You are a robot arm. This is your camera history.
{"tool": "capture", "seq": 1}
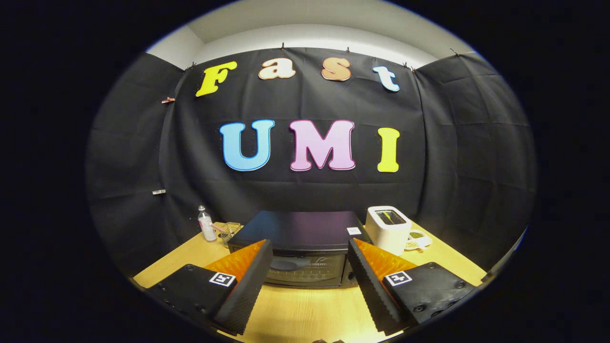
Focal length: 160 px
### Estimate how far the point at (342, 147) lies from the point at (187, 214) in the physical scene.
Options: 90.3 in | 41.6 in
41.6 in

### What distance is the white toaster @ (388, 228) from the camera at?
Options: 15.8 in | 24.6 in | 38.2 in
15.8 in

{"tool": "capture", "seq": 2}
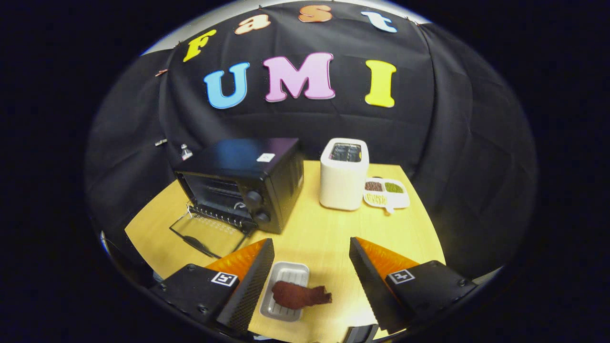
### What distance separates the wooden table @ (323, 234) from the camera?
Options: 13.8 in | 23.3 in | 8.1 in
13.8 in

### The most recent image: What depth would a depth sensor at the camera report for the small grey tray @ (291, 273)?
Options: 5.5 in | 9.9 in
9.9 in

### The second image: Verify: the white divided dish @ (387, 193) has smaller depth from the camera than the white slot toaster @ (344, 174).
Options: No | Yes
No

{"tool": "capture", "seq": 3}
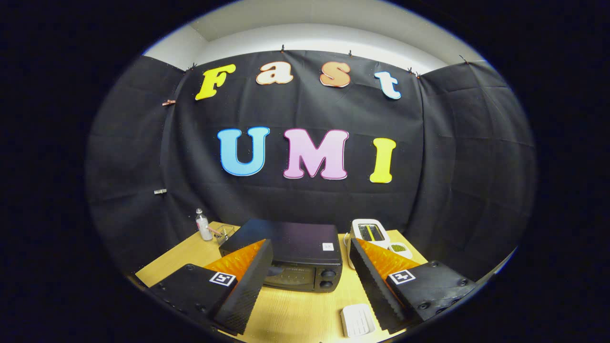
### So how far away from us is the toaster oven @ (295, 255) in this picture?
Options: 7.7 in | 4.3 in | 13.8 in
13.8 in

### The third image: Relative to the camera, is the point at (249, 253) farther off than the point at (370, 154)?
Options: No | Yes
No

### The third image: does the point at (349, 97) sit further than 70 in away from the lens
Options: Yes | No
No

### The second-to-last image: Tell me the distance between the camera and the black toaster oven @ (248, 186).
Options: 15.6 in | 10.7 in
10.7 in

